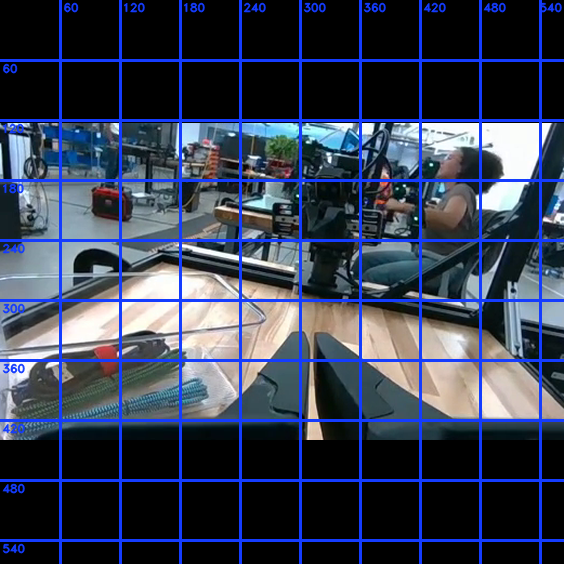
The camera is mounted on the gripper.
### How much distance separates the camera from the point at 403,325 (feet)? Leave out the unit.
2.3

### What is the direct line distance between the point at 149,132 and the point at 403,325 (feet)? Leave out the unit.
17.5

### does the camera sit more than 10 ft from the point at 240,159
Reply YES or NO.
YES

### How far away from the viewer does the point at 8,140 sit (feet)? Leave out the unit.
11.9

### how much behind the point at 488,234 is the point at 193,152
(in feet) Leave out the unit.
15.0

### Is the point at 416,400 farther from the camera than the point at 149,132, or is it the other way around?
point at 149,132

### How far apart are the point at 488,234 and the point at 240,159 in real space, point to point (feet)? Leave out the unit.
15.7

